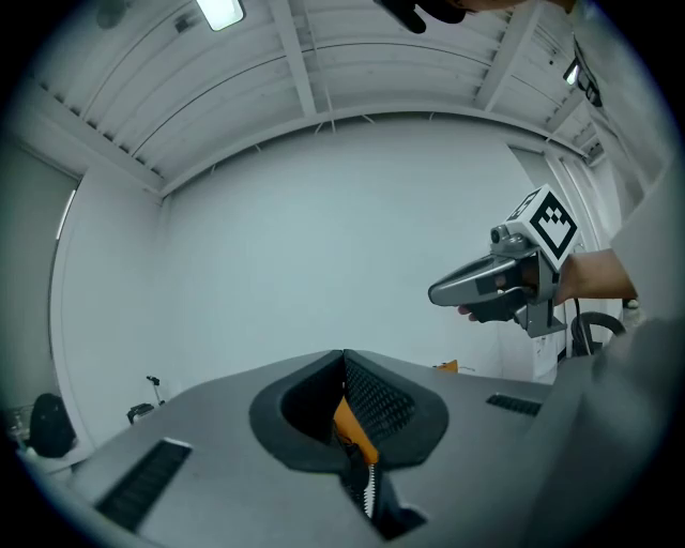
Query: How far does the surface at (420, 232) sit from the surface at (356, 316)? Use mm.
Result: Approx. 779 mm.
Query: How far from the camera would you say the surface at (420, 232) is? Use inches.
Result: Approx. 45.1 in.
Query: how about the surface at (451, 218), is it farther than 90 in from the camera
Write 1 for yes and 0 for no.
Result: 0
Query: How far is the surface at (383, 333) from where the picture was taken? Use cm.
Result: Approx. 102.2 cm.
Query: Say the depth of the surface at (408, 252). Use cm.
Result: Approx. 112.4 cm.
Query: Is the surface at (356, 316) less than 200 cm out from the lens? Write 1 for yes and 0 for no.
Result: 1
